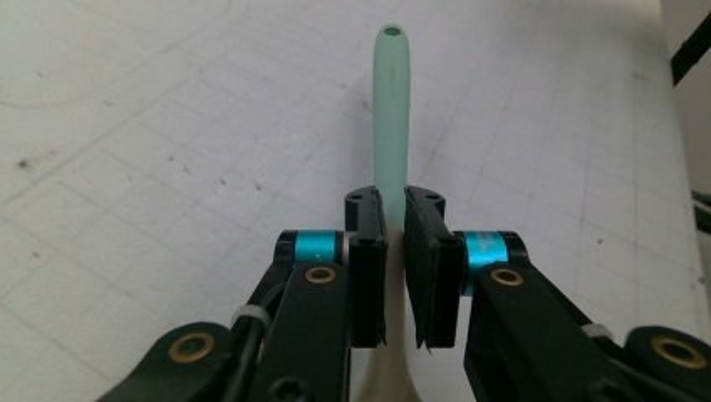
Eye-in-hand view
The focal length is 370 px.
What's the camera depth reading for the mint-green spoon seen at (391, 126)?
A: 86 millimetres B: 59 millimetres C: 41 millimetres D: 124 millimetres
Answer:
D
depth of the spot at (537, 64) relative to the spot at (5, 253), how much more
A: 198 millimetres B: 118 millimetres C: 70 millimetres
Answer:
B
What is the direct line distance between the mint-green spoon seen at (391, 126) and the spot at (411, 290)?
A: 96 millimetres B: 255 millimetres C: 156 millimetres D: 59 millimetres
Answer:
D
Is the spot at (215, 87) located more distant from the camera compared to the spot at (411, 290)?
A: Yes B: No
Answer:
A
